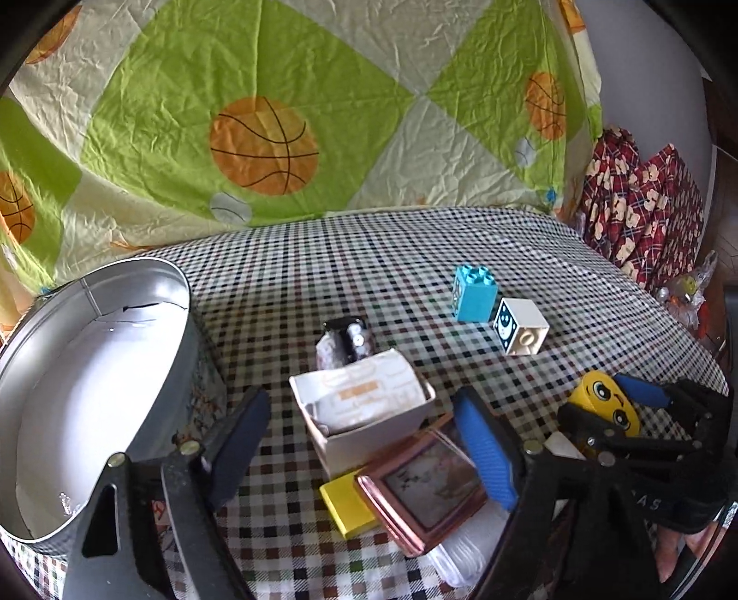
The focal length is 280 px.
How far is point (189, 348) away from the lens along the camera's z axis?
12.5 centimetres

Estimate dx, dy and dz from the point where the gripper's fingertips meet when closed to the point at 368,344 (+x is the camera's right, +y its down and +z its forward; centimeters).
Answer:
(0.4, -2.1, 0.0)

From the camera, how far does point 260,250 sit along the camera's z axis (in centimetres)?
35.4

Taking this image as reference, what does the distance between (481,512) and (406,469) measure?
0.165ft

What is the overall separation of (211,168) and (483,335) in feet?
1.328

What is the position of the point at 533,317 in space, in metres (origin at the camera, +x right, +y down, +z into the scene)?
(0.139, 0.002, 0.196)

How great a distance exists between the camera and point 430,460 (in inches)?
3.97

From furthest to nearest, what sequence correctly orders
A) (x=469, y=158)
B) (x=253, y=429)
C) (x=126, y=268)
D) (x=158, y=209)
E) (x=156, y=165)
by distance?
(x=469, y=158) → (x=158, y=209) → (x=156, y=165) → (x=126, y=268) → (x=253, y=429)

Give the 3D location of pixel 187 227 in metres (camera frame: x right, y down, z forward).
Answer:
(-0.282, -0.143, 0.380)

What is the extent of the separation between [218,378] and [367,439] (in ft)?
0.393

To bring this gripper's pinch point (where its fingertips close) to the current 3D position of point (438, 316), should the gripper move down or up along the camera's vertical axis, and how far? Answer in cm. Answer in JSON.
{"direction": "up", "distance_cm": 3.4}

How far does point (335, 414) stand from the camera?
0.086 metres

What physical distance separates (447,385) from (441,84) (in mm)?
450

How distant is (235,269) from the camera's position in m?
0.318

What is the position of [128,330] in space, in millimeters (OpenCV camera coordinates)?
(-233, 15, 211)

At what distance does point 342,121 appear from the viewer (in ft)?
1.112

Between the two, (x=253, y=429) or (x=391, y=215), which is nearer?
(x=253, y=429)

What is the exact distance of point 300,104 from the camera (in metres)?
0.304

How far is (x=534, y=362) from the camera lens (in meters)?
0.199

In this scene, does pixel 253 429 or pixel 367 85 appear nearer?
pixel 253 429

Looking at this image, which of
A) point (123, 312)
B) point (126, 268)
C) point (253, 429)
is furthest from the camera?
point (123, 312)

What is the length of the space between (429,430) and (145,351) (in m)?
0.233

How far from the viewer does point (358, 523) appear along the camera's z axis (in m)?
0.093

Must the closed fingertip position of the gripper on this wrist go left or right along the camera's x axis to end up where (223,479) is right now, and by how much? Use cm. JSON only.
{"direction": "left", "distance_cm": 3.6}

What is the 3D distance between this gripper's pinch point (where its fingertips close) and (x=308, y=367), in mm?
78

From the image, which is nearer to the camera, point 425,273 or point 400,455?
point 400,455

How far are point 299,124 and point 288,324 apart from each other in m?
0.291
